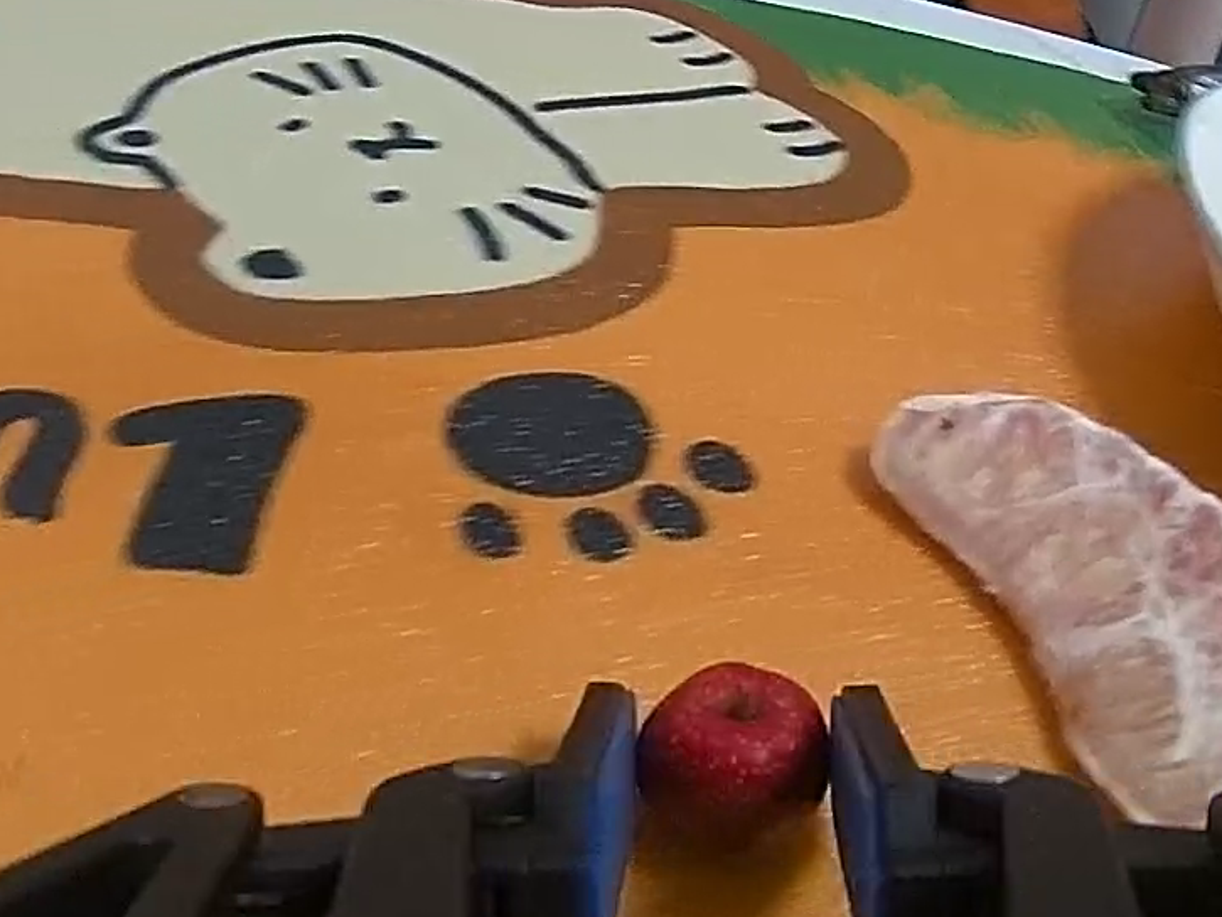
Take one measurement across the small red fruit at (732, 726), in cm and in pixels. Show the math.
Physical size ≈ 2.0 cm
Opposite edges: (732, 663), (732, 831)
Size in pixels = 831 - 663 = 168 px
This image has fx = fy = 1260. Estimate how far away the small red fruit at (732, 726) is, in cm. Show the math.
Distance from the camera = focal length × physical size / size in pixels = 1260 × 2.0 / 168 = 15.0 cm
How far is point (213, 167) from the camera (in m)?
0.260
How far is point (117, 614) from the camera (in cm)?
17.3
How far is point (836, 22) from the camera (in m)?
0.380
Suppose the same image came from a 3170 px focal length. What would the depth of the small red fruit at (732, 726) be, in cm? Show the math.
Distance from the camera = focal length × physical size / size in pixels = 3170 × 2.0 / 168 = 37.7 cm
